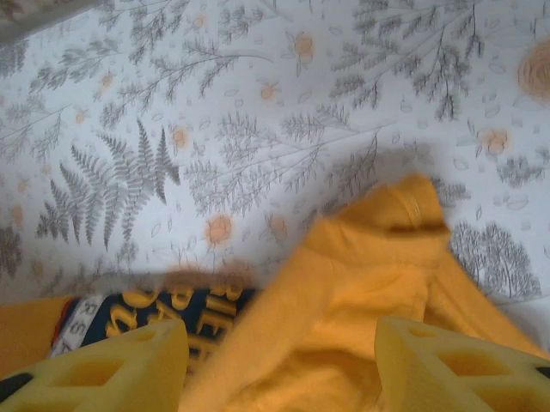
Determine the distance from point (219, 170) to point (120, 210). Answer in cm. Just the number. 9.5
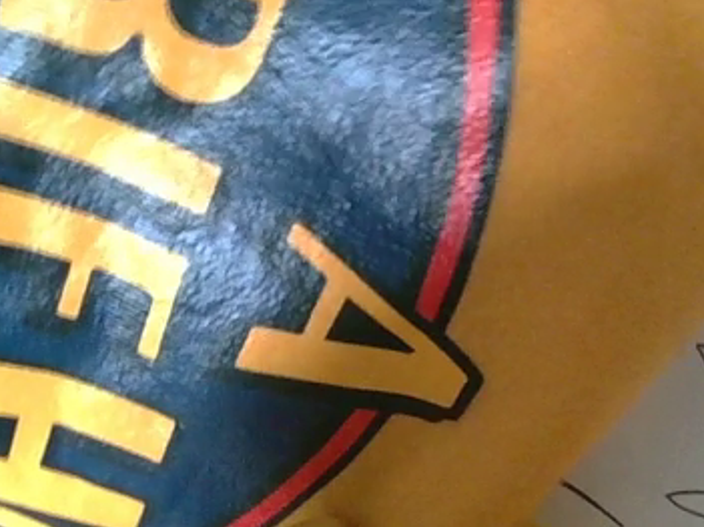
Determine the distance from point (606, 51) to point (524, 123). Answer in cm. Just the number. 0.9
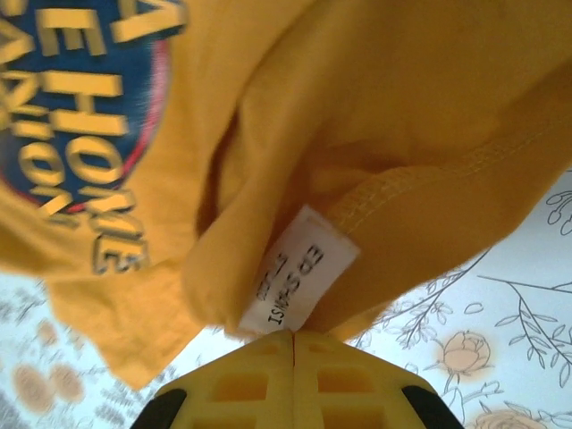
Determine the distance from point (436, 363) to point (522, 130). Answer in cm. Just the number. 9.5
